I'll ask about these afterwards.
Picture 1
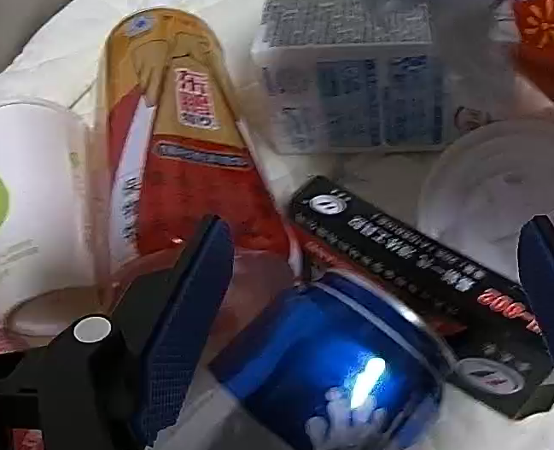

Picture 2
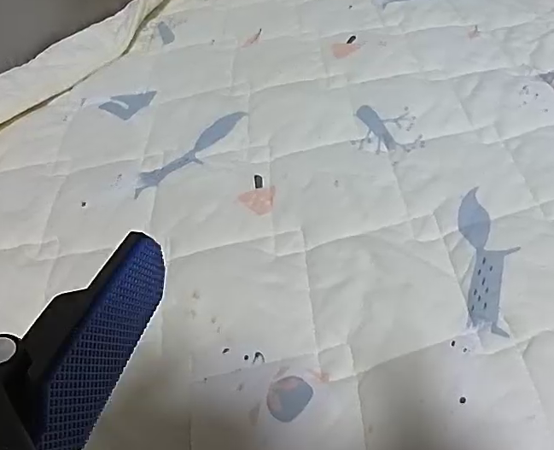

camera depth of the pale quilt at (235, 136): 360 mm
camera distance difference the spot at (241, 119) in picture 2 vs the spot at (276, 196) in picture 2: 55 mm
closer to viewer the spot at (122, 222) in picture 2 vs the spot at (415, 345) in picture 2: the spot at (415, 345) in picture 2
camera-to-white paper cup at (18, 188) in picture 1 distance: 188 mm
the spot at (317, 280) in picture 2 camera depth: 272 mm
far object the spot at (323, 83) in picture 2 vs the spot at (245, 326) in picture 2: the spot at (323, 83) in picture 2
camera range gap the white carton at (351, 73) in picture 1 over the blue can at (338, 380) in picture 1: 62 mm
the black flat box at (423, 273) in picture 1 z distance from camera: 161 mm
